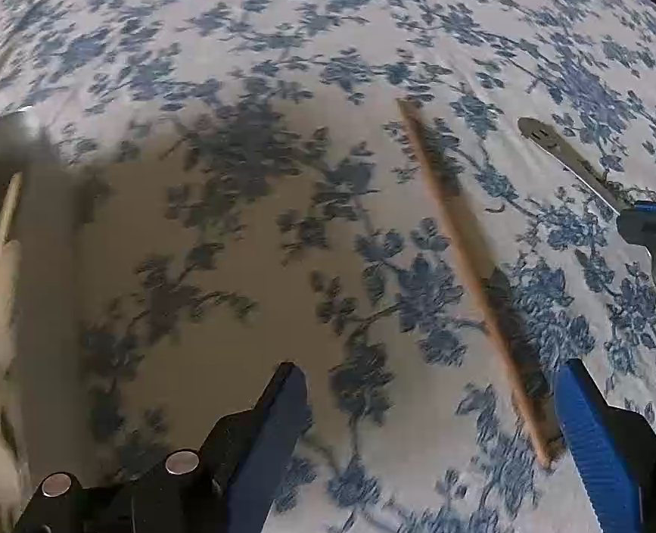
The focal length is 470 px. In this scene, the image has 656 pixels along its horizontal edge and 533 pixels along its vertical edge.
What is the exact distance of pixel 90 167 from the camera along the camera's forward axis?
9.68 inches

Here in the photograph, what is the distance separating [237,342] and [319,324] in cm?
3.5

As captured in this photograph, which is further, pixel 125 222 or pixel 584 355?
pixel 125 222

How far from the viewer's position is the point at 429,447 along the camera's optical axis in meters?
0.161

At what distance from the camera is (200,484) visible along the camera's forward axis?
79 millimetres

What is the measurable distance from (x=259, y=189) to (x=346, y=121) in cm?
6.6

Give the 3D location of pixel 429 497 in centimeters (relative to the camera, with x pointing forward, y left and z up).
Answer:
(15.1, -3.3, -8.4)

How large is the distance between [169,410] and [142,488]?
0.104 m

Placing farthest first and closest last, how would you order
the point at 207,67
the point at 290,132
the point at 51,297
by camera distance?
1. the point at 207,67
2. the point at 290,132
3. the point at 51,297

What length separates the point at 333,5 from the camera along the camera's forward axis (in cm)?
32.8

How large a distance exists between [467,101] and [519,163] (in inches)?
2.21

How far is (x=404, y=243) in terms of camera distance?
0.684 feet

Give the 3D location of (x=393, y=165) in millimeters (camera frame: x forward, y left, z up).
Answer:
(234, -33, 52)

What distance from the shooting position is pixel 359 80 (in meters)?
0.272

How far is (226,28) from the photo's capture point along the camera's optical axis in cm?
31.6

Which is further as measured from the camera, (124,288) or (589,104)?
(589,104)

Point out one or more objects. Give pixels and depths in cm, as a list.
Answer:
- wooden chopstick [471,273]: 19.7 cm

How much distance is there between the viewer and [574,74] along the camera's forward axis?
280mm
